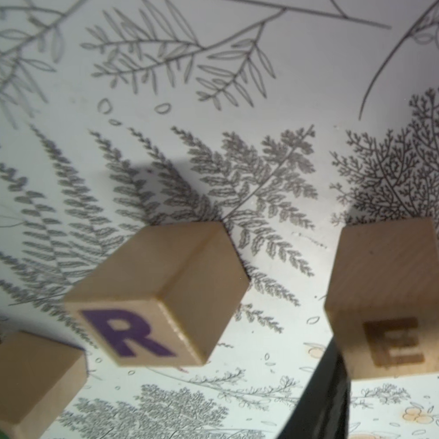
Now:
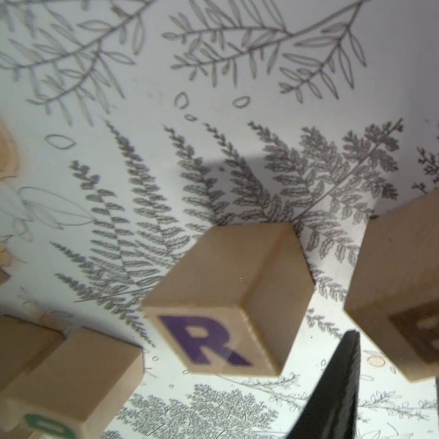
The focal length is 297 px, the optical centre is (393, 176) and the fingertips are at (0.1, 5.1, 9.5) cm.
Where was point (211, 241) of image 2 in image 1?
[141, 239]
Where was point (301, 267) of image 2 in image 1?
[234, 263]
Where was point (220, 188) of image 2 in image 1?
[150, 189]
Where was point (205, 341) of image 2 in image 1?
[127, 333]
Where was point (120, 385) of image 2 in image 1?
[60, 387]
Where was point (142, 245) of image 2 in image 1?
[76, 246]
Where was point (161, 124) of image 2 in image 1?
[87, 128]
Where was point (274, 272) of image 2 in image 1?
[199, 266]
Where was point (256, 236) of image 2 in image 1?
[185, 234]
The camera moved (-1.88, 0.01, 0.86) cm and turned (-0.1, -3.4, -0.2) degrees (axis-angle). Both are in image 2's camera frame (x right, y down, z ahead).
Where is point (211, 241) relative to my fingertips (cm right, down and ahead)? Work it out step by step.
Same point in image 1: (141, 239)
Lens distortion: small
Without the rotation = (141, 239) rotated by (0.1, 3.4, 0.2) degrees = (170, 235)
Parallax in x = 170 - 211 = -41 px
Pixels from centre = 170 - 393 = -223 px
Depth = (focal length × move right - pixels from centre × move ahead) / parallax = (297 × (-1.88) - (-223) × 0.86) / (-41) = (-558.36 - (-191.78)) / (-41) = -366.58 / (-41) = 8.9 cm
Right of the camera ≈ -5.5 cm
Down from the camera ≈ 1.8 cm
Offset = (right, down, depth) - fingertips = (-5.5, 1.8, 8.9) - (0.1, 5.1, 9.5) = (-5.6, -3.3, -0.6) cm
Would the fingertips close on that exact spot? no
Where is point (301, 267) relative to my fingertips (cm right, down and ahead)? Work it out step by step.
Same point in image 1: (234, 263)
Lens distortion: small
Without the rotation = (234, 263) rotated by (0.1, 3.4, 0.2) degrees = (256, 259)
Parallax in x = 256 - 301 = -45 px
Pixels from centre = 256 - 393 = -137 px
Depth = (focal length × move right - pixels from centre × move ahead) / parallax = (297 × (-1.88) - (-137) × 0.86) / (-45) = (-558.36 - (-117.82)) / (-45) = -440.54 / (-45) = 9.8 cm
Right of the camera ≈ -3.0 cm
Down from the camera ≈ 2.8 cm
Offset = (right, down, depth) - fingertips = (-3.0, 2.8, 9.8) - (0.1, 5.1, 9.5) = (-3.1, -2.3, 0.3) cm
Would the fingertips close on that exact spot? no
